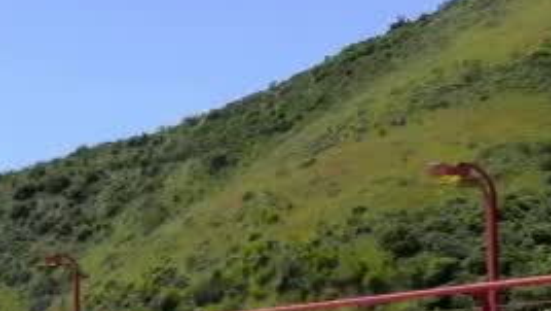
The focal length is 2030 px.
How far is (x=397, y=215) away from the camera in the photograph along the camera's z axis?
242 feet

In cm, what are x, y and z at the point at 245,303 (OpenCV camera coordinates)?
(-103, 512, 7053)

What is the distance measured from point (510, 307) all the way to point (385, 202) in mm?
61763

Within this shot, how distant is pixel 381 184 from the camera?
3090 inches

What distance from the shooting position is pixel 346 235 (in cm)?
7375

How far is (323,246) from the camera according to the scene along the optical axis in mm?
73400

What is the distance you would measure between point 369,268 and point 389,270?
78cm

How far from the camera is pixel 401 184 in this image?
77.6 m

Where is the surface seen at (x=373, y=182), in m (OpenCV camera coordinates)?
(3.78, 1.04, 79.23)

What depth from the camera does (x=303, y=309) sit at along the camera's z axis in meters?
16.0

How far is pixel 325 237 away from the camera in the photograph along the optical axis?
245ft

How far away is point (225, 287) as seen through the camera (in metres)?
73.5

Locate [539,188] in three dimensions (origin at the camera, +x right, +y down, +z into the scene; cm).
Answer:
(946, 118, 7350)

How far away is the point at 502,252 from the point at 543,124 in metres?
14.0

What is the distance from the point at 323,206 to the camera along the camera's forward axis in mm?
79463

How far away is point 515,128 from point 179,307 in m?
15.5

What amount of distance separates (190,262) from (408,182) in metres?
9.25

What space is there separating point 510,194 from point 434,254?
202 inches
